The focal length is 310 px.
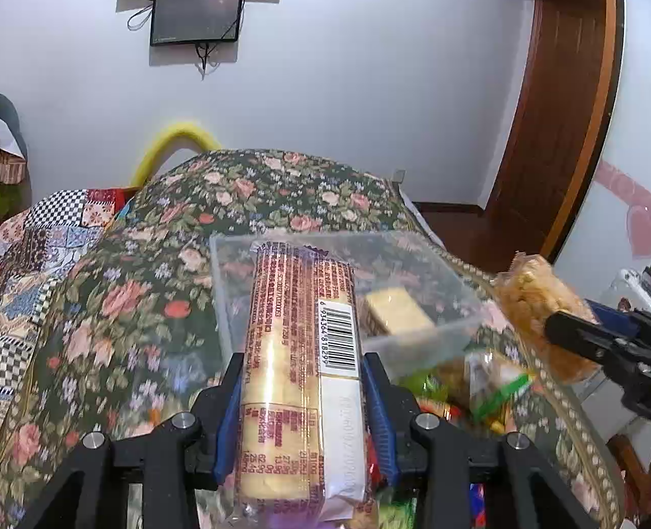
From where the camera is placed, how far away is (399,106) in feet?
5.269

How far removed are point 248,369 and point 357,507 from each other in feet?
0.186

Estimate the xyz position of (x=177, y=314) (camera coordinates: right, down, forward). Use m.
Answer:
(-0.152, 0.050, 0.293)

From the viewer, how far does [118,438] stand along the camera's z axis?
17.9 centimetres

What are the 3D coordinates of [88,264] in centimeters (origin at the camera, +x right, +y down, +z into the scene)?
(-33.5, -0.5, 35.2)

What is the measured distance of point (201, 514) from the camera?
0.154 meters

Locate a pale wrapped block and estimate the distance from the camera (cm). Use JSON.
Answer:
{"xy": [395, 311], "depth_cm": 31.2}

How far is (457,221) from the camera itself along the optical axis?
7.052ft

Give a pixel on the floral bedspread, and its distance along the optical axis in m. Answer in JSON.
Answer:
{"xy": [114, 310], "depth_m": 0.284}

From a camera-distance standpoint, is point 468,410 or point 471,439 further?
point 468,410

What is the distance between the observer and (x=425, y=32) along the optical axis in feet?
4.413

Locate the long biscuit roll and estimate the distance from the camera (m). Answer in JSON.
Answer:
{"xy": [301, 375], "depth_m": 0.095}

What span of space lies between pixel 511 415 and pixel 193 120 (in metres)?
1.567

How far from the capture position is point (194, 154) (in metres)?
1.375

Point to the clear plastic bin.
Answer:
(434, 279)

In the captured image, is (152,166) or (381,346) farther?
(152,166)

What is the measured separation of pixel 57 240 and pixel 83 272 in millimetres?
556

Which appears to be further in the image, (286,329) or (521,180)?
(521,180)

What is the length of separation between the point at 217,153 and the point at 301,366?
0.780m

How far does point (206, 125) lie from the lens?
1332 millimetres

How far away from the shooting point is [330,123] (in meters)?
1.553
